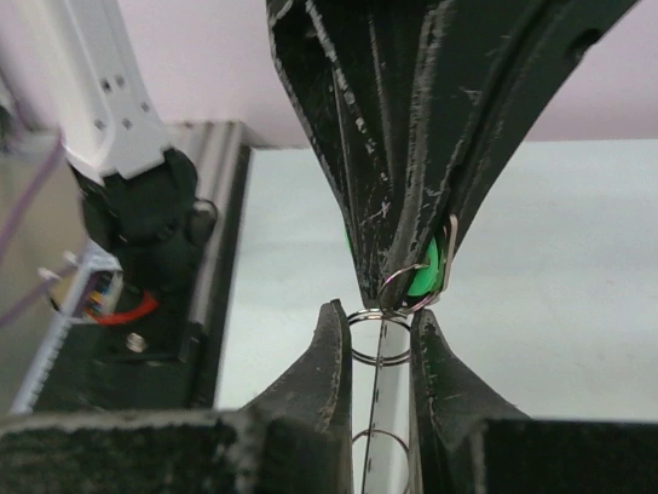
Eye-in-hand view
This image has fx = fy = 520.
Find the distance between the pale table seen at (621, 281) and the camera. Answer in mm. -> 496 mm.
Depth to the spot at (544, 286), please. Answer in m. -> 0.498 m.
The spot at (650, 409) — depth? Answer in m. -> 0.391 m.
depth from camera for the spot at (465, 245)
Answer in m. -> 0.549 m.
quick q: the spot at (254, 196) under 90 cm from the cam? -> Yes.
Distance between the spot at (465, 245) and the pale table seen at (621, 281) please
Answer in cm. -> 16.2 cm.
